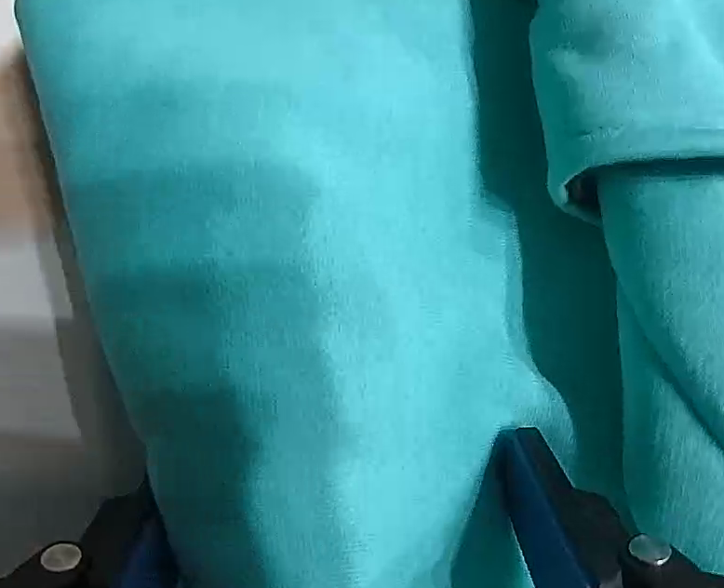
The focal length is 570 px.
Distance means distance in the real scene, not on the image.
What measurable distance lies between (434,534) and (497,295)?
0.164 ft

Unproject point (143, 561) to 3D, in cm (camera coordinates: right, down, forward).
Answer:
(-3.4, 4.2, 7.9)

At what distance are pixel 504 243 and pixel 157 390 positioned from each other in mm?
76

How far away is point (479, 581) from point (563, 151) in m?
0.084

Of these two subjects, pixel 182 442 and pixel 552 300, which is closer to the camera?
pixel 182 442

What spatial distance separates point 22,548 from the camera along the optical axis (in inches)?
4.07

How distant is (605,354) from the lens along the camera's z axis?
12.0 centimetres

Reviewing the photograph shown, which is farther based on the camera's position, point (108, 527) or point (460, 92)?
point (460, 92)

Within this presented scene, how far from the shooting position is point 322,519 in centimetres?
8.7

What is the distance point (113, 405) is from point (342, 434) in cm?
5.4

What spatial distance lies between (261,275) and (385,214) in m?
0.028

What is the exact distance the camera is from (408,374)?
0.101 meters

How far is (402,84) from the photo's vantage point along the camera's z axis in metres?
0.119

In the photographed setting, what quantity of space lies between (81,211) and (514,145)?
94mm

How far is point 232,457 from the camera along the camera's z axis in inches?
3.50

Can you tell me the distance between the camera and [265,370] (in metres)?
0.091

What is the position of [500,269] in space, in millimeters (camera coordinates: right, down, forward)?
(29, -5, 119)

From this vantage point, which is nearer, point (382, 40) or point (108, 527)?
point (108, 527)

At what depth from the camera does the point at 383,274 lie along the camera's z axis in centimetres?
10.3

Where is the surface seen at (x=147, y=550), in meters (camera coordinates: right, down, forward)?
(-0.035, 0.041, 0.082)

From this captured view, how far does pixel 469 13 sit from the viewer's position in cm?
12.8
